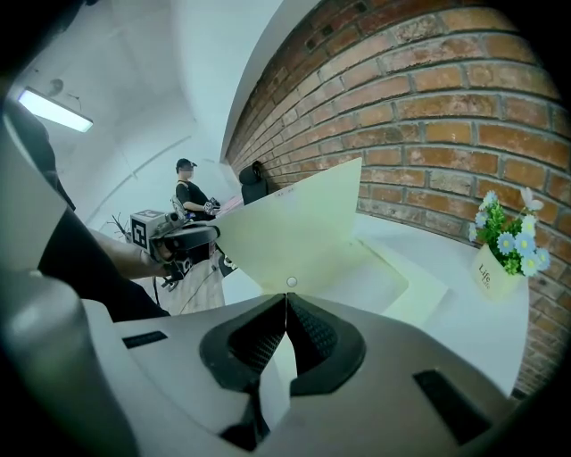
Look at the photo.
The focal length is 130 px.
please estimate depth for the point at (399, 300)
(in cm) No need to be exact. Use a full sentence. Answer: Relative to the camera, the point at (399, 300) sits at a depth of 22 cm.
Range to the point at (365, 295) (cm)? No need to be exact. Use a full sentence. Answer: The range from the camera to the point at (365, 295) is 27 cm.
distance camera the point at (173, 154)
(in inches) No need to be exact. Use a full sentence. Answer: Seen from the camera, the point at (173, 154) lies at a depth of 69 in.
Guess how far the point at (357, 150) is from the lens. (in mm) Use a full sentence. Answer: Relative to the camera, the point at (357, 150) sits at a depth of 373 mm.
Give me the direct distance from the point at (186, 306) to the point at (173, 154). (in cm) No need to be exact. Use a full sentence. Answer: The distance separating the point at (186, 306) and the point at (173, 154) is roughly 252 cm.
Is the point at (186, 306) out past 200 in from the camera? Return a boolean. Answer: false
